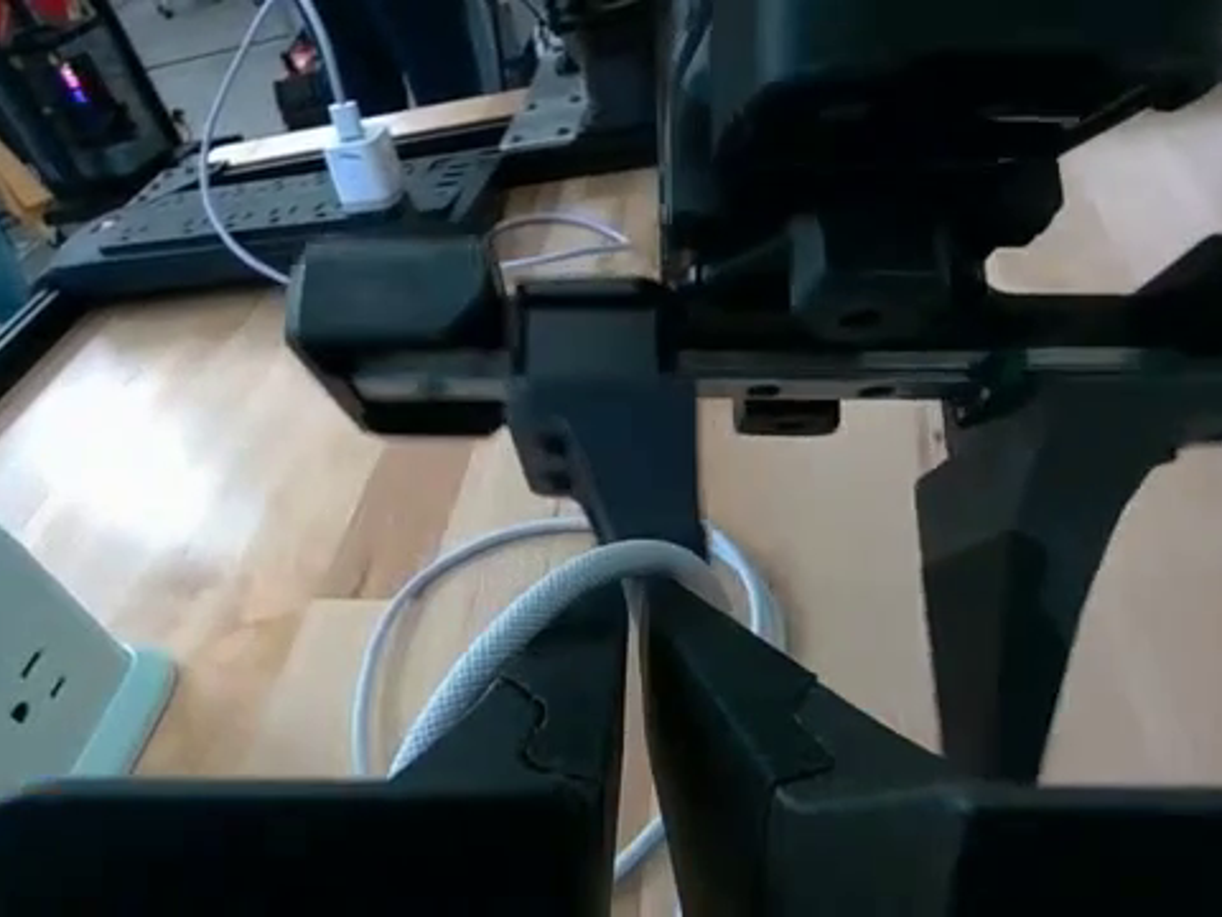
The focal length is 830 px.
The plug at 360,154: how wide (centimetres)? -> To grasp the plug at 360,154, the gripper must open about 3.7 cm.
